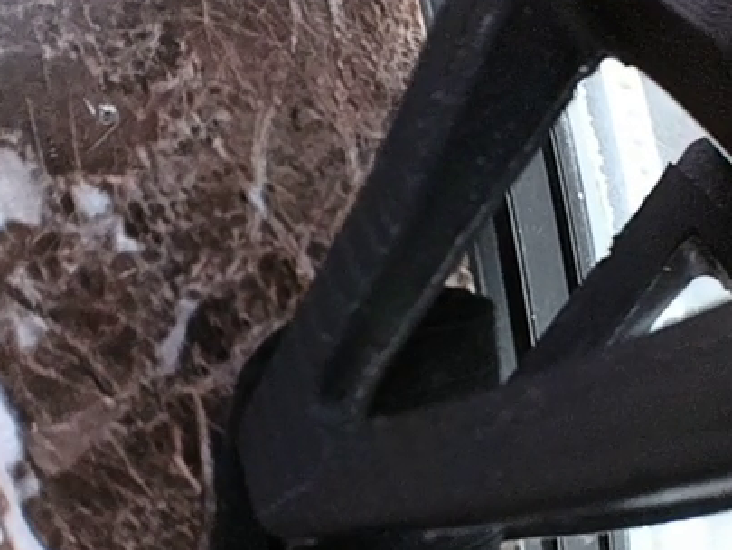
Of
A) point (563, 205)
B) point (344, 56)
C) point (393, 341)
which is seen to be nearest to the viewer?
point (393, 341)

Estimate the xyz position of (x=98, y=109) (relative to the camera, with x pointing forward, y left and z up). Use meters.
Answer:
(0.079, 0.037, 0.023)

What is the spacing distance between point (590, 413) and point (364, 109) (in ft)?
0.278

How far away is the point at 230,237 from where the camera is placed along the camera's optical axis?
92 millimetres

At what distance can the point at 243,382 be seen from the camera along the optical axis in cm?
8.9

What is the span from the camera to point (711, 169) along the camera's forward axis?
0.091 metres

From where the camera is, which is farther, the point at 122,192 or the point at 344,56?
the point at 344,56

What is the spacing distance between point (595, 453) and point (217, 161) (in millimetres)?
70

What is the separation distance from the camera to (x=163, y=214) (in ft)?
0.278

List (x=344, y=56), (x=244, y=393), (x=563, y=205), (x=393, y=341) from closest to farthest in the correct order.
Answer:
(x=393, y=341), (x=244, y=393), (x=344, y=56), (x=563, y=205)

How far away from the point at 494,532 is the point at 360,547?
2.0cm

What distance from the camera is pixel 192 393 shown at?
3.30 inches

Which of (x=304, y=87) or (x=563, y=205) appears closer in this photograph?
(x=304, y=87)

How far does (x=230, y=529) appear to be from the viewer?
83 millimetres

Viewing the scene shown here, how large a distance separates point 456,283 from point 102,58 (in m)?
0.080

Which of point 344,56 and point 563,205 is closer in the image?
point 344,56

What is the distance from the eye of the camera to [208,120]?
92mm

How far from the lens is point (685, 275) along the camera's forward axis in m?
0.093

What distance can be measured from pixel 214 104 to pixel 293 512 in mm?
62

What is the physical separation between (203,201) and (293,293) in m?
0.021

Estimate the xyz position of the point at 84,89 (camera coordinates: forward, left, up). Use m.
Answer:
(0.078, 0.039, 0.026)

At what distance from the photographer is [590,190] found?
0.568ft

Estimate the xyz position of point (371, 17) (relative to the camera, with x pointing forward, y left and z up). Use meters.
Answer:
(0.121, -0.001, 0.053)
